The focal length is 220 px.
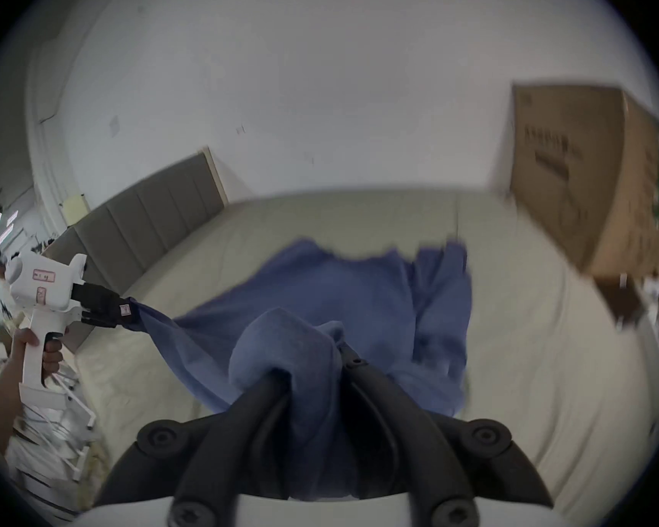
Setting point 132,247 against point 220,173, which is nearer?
point 132,247

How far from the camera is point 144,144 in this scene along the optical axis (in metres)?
1.049

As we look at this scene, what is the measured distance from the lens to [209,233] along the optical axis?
84.2 centimetres

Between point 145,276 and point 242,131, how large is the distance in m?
0.820

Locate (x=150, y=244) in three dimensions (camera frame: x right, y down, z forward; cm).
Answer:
(-78.8, -8.3, 74.0)

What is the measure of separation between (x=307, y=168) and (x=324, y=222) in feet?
1.449

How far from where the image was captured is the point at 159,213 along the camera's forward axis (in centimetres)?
77.3

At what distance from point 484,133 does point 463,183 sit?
248 millimetres

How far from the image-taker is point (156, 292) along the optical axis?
1.830 feet

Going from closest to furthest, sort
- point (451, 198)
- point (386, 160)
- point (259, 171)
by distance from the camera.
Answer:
1. point (451, 198)
2. point (386, 160)
3. point (259, 171)

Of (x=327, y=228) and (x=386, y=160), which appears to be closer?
(x=327, y=228)

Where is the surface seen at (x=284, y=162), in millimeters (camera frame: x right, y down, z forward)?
(-216, -495, 975)

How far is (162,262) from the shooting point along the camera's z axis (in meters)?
0.731

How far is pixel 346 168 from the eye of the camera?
924 millimetres

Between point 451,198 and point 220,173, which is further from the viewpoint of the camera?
point 220,173

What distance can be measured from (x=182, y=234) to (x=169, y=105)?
0.870 metres

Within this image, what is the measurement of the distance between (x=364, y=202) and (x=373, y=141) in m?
0.305

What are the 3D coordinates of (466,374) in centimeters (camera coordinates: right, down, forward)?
(19.2, 15.5, 23.9)

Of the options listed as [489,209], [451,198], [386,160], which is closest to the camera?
[489,209]

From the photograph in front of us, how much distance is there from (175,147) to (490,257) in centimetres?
166.2

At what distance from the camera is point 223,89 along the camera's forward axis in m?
0.768

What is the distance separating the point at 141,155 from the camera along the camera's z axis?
1.123 m

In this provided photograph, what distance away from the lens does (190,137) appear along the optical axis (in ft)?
3.189
